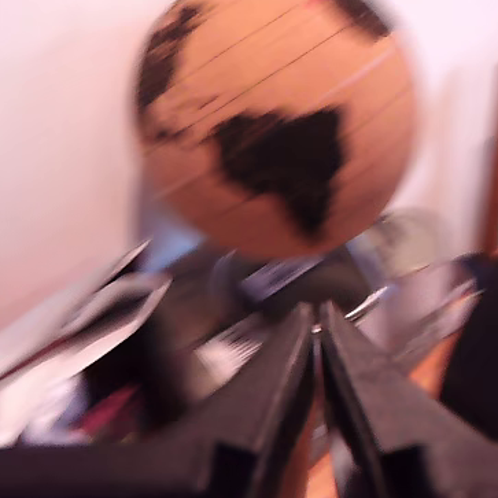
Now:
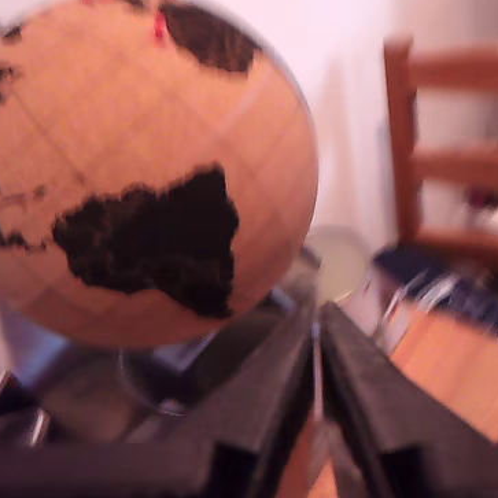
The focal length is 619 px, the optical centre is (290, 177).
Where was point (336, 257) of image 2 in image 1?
[413, 237]
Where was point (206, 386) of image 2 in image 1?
[282, 306]
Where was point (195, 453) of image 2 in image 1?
on the gripper
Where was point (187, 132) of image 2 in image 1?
[321, 77]
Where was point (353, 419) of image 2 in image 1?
on the gripper
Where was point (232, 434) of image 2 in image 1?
on the gripper
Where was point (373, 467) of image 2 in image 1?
on the gripper
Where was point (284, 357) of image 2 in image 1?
on the gripper
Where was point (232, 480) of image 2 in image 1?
on the gripper
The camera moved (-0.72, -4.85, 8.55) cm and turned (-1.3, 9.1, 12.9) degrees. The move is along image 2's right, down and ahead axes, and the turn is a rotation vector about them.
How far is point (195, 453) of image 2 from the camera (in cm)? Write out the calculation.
In image 1: it moves with the camera, so can't triangulate
Depth ≈ 5.8 cm
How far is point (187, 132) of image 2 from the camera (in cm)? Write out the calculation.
In image 1: (321, 77)
Lens distortion: small
With the camera's turn undone = (321, 77) rotated by (1.3, -9.1, -12.9) degrees = (198, 68)
Disparity in y = 68 − 132 = -64 px
Pixels from centre = 68 − 177 = -109 px
Depth = (focal length × move down − pixels from centre × move ahead) / disparity = (619 × (-4.85) − (-109) × 8.55) / (-64) = (-3002.15 − (-931.95)) / (-64) = -2070.2 / (-64) = 32.3 cm
